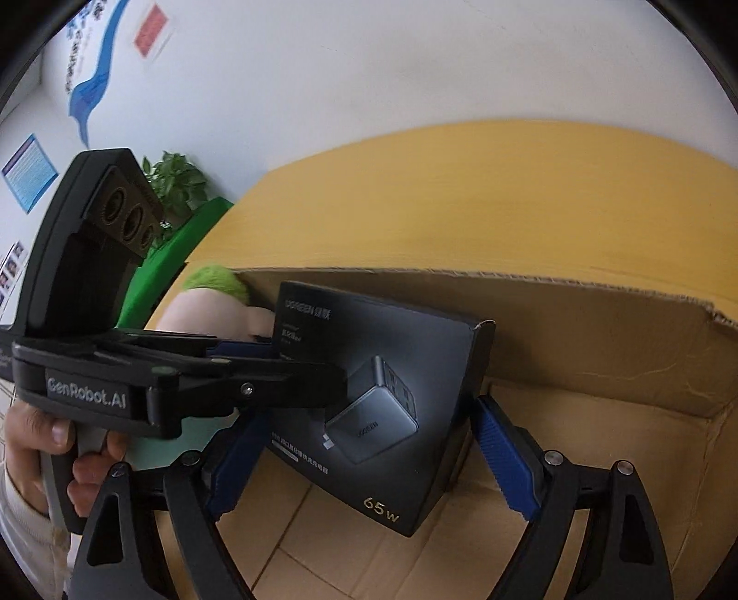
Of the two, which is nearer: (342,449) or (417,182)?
(342,449)

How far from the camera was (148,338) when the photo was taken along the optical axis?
0.406 feet

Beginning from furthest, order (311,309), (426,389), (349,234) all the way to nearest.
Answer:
(349,234) > (311,309) > (426,389)

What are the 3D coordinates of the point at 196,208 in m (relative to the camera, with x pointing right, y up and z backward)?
(-0.710, 0.463, -0.947)

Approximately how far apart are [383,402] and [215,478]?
70 millimetres

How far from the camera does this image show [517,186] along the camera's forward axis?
0.26 meters

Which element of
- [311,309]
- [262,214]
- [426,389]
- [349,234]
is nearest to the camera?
[426,389]

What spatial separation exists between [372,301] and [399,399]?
41 millimetres

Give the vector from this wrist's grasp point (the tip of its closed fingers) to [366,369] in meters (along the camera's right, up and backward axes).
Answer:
(-0.003, 0.017, 0.013)

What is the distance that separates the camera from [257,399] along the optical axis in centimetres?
9.5

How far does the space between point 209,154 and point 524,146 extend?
0.97 metres

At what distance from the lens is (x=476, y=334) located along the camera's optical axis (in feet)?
0.31

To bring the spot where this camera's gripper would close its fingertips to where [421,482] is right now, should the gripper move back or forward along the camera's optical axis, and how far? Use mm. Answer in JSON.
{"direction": "back", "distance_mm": 26}

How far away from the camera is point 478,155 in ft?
1.07

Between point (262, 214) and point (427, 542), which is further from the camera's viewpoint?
point (262, 214)

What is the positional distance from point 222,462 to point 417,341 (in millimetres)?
81

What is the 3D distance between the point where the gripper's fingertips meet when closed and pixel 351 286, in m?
0.06

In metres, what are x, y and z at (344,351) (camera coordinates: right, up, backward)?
(-0.011, -0.013, -0.122)

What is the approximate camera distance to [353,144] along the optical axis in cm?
56.6

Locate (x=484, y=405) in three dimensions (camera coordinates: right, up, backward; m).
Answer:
(0.046, -0.034, -0.106)

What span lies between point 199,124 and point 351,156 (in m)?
0.62

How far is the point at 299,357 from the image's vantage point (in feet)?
0.44

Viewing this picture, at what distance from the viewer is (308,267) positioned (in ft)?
0.53

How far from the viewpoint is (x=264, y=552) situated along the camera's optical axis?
138mm

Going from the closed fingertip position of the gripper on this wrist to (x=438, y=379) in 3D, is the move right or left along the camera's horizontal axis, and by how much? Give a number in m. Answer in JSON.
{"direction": "right", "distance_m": 0.024}

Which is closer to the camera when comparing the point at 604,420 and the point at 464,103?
the point at 604,420

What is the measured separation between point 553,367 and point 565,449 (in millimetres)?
46
